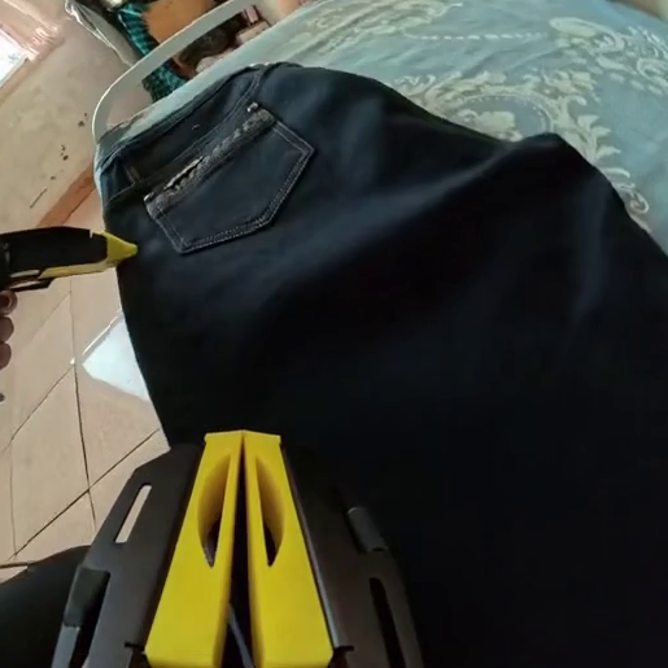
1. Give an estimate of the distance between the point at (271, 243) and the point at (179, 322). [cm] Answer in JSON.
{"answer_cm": 11.6}
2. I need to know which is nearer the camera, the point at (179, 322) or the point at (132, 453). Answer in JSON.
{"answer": "point at (179, 322)"}
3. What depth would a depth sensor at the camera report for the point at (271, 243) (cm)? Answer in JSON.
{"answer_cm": 35.2}
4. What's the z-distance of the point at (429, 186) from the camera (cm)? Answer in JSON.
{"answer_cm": 31.4}
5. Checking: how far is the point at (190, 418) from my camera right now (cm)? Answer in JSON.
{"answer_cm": 27.9}
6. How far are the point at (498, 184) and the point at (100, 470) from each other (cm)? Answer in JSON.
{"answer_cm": 166.4}
